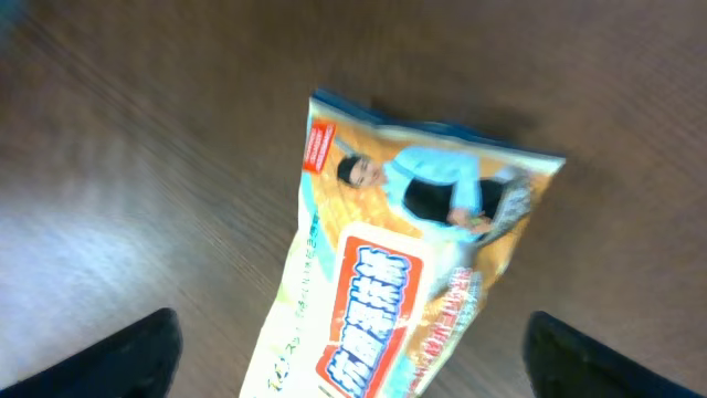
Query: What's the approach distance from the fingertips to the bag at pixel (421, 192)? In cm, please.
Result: 9.0 cm from the fingertips.
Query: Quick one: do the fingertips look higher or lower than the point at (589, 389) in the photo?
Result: The fingertips are higher in the photo.
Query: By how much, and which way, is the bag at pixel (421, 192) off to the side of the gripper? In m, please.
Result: Approximately 0.034 m to the right.
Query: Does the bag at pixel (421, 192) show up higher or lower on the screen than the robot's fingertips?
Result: The bag at pixel (421, 192) is higher in the picture.
